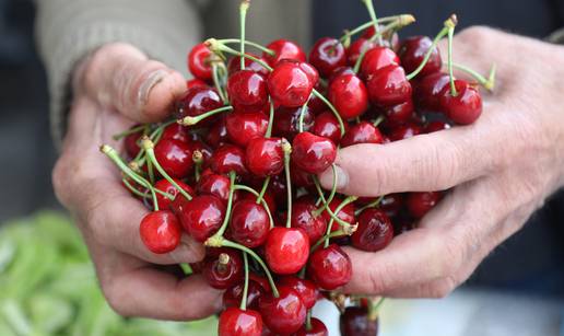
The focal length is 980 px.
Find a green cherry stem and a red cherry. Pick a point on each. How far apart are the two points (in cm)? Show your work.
Green cherry stem: pixel (159, 168), depth ~ 46.3 cm
Red cherry: pixel (249, 223), depth ~ 44.2 cm
Gap in the image plane ~ 5.0 cm
Depth gap = 46.3 - 44.2 = 2.1 cm
Straight-line distance = sqrt(gap in the image plane**2 + depth gap**2) = sqrt(5.0**2 + 2.1**2) = 5.4 cm
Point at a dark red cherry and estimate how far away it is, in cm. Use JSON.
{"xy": [201, 216], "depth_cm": 44.6}
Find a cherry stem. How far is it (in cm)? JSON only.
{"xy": [289, 180], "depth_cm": 45.2}
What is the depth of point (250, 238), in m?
0.45
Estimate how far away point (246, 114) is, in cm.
47.1
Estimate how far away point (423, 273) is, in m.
0.51
